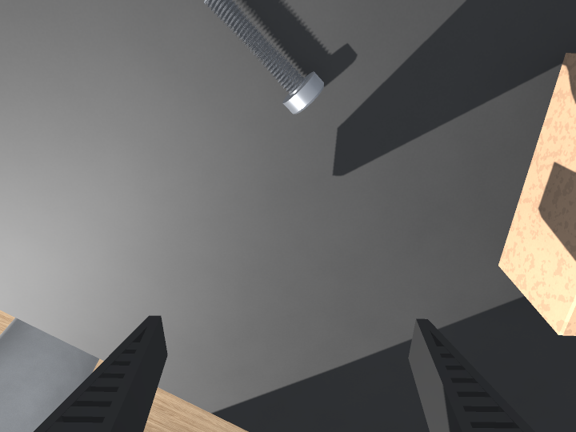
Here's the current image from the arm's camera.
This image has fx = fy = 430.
(1) Is the gripper going to be short of the spot at pixel <46, 322> even after moving 9 centimetres in the direction it points?
Solution: no
(2) Which direction, left or right, aligns the end effector with the spot at pixel <447, 70>?
Solution: right
(3) how much further forward from the jaw tips to the bolt
(in centimeters)
Solution: around 5.3 centimetres
(4) Shift the hand to face the bolt: how much over and up or down (centimeters)?
Solution: left by 0.4 centimetres, up by 7.2 centimetres
(5) Alignment to the spot at pixel <178, 69>, two components please: lateral and vertical. (in centimeters)
Solution: left by 4.0 centimetres, up by 6.9 centimetres
(6) please estimate depth for the spot at pixel <447, 70>
(in centimeters)
Solution: around 15.5 centimetres
(7) Forward gap along the approach axis between gripper tips and the spot at pixel <178, 69> (centimeters)?
Solution: around 6.2 centimetres
(8) Side offset from my fingertips to the spot at pixel <46, 322> (centimeters)?
Solution: left by 11.4 centimetres
